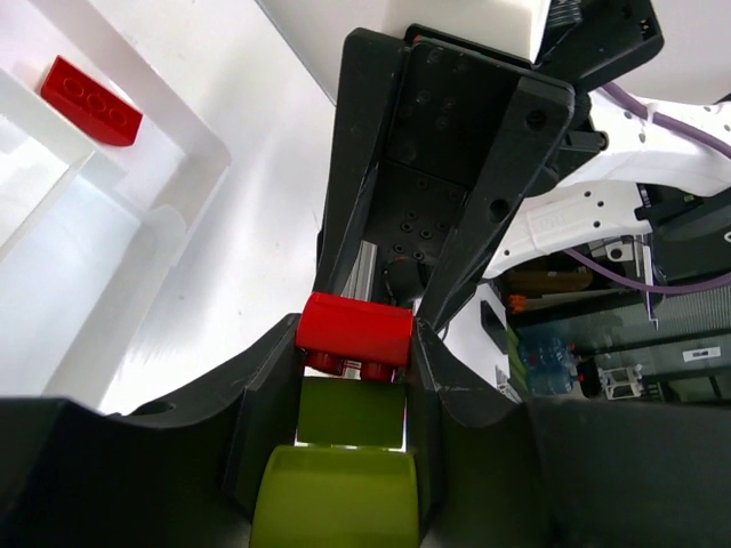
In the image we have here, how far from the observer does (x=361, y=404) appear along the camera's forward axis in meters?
0.124

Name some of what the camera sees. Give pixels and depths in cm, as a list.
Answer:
- red brick [91,101]: 32.1 cm
- red lego [353,327]: 12.6 cm
- yellow-green lego [348,481]: 8.7 cm

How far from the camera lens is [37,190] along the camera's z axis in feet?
0.949

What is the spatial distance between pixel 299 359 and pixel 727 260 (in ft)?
2.870

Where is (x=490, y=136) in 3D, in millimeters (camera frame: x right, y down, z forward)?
(49, -56, 175)

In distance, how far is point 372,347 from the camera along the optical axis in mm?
124

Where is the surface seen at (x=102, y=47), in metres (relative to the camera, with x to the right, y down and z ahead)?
(-0.200, -0.176, 0.338)

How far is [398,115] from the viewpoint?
183 mm

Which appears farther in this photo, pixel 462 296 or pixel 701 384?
pixel 701 384

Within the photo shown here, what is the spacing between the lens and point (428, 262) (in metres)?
0.228

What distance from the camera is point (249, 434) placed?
0.280 feet

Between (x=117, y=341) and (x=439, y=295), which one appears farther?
(x=117, y=341)

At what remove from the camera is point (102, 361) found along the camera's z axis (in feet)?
0.958

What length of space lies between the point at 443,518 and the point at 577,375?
16.837 ft

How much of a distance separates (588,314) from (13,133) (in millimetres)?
4686

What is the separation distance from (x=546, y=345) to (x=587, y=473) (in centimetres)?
489.1

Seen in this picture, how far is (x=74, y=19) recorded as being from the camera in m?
0.325

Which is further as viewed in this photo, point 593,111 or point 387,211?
point 593,111
